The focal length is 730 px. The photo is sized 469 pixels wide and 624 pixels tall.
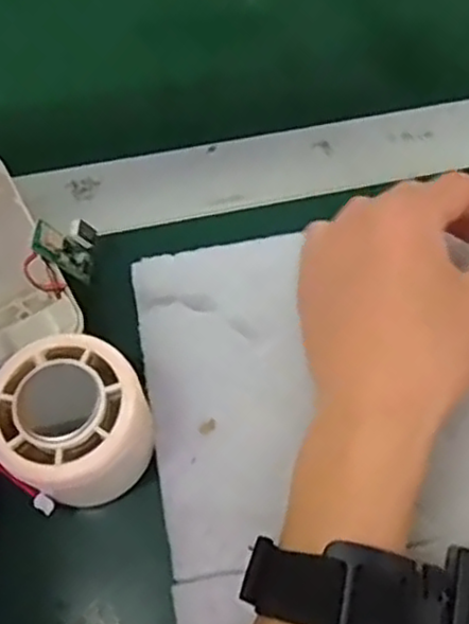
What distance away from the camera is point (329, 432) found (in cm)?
25.7

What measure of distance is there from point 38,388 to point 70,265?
0.075m

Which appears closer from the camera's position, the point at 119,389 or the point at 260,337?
the point at 119,389

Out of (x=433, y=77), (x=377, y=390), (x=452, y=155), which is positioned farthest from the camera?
(x=433, y=77)

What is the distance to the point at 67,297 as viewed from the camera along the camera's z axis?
0.317 meters

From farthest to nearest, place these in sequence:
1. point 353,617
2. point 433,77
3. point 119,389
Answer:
point 433,77
point 119,389
point 353,617

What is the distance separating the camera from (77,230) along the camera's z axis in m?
0.325

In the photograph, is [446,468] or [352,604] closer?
[352,604]

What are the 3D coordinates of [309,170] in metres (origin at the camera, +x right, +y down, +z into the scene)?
(0.039, -0.073, 0.370)

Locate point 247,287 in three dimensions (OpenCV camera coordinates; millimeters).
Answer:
(6, -11, 331)

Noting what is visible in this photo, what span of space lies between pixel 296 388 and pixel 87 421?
89mm

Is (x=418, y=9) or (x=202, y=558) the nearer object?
(x=202, y=558)

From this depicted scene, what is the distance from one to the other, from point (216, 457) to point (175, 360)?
46mm

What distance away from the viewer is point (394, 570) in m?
0.236

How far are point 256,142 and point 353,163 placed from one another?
0.052 m

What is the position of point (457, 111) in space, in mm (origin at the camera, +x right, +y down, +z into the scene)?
(118, -106, 374)

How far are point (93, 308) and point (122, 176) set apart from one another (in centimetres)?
7.5

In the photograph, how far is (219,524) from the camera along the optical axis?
0.293m

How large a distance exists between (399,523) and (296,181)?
0.617 feet

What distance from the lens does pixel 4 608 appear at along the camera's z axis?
29.8cm

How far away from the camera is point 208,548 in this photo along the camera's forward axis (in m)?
0.291

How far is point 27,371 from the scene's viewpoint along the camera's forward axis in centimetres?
28.0

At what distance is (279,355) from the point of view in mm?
317
